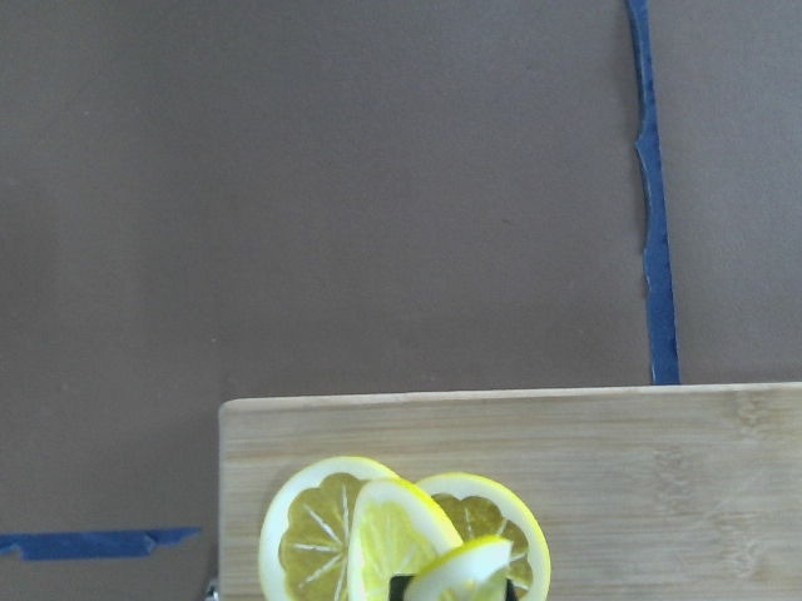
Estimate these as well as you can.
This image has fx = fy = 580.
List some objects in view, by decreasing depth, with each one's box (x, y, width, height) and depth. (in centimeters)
1. blue tape strip: [627, 0, 53, 384]; 22.1 cm
2. blue tape strip: [0, 527, 200, 34]; 21.9 cm
3. wooden cutting board: [219, 383, 583, 218]; 19.9 cm

